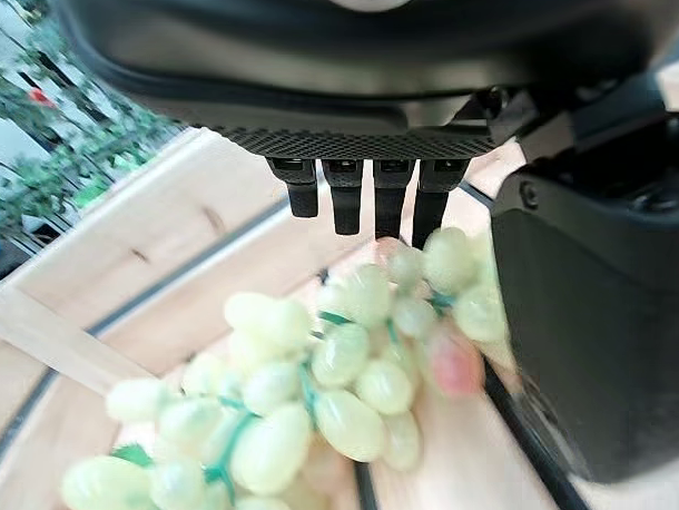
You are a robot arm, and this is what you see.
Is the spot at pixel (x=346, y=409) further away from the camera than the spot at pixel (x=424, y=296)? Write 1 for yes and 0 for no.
0
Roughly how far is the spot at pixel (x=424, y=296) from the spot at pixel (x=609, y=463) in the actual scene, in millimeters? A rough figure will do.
85 mm.
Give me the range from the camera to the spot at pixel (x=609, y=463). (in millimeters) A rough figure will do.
60 mm.
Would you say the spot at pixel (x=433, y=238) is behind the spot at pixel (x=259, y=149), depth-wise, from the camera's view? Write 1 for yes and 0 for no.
1
